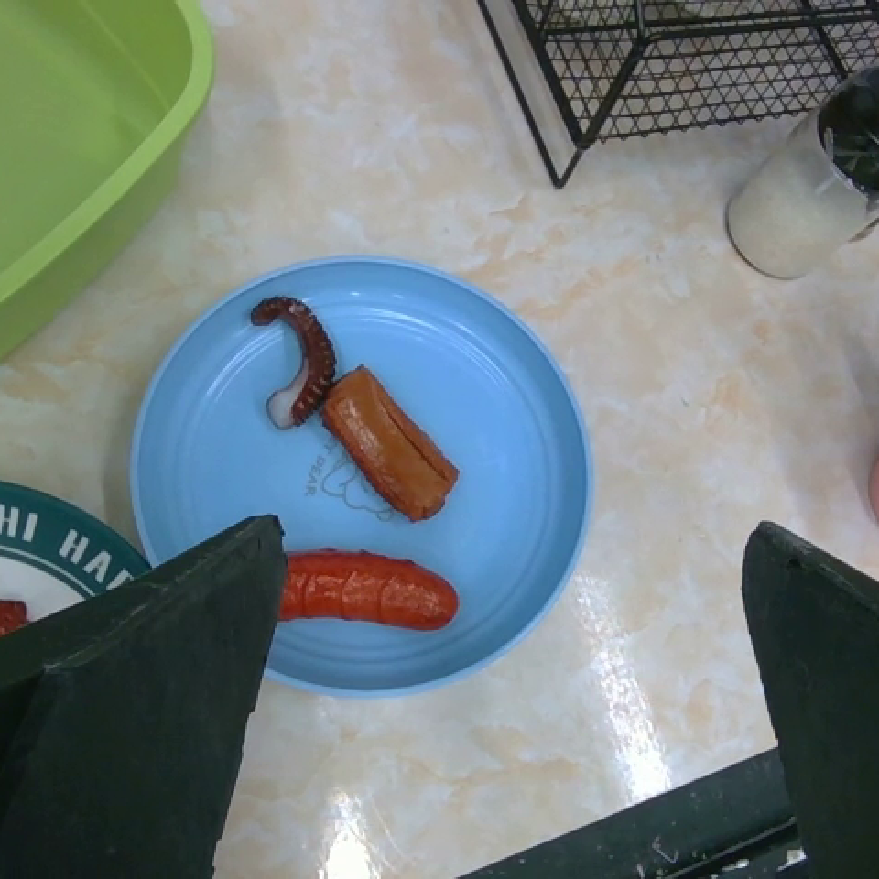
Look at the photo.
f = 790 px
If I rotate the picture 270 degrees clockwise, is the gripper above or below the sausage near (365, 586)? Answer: above
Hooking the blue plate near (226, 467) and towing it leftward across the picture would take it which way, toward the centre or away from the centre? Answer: away from the centre
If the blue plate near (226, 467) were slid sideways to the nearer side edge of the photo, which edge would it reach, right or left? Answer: left
